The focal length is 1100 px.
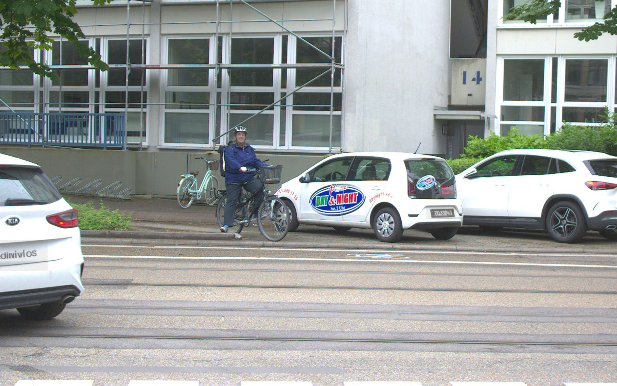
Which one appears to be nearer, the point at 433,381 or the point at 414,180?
the point at 433,381

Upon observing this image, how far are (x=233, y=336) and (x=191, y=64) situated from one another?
21589 mm

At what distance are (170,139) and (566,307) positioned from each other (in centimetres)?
1925

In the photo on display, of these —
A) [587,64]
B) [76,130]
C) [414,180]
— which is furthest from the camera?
[587,64]

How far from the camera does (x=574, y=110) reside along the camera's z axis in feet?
104

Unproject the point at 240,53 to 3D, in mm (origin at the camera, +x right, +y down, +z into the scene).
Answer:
(-1652, -3395, 27791)

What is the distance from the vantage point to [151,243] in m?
16.9

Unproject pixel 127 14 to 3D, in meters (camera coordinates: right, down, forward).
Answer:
(-4.76, -4.59, 29.23)

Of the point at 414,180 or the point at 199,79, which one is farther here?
the point at 199,79

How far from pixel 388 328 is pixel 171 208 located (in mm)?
15746

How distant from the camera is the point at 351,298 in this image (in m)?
11.2

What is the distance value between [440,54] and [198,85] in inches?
282

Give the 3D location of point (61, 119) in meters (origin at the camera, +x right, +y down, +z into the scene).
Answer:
(-6.25, -1.76, 28.13)

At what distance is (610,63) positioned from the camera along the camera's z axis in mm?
35427

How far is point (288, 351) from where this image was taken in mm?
8331

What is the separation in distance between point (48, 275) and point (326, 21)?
19622 mm

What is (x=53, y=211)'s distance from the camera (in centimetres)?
810

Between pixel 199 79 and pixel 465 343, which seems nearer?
pixel 465 343

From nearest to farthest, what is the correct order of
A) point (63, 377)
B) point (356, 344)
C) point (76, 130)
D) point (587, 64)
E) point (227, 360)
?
point (63, 377) → point (227, 360) → point (356, 344) → point (76, 130) → point (587, 64)

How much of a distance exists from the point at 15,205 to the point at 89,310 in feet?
3.27

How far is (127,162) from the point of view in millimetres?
27461

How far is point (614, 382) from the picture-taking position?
7.55 m

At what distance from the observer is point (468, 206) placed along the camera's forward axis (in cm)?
1846
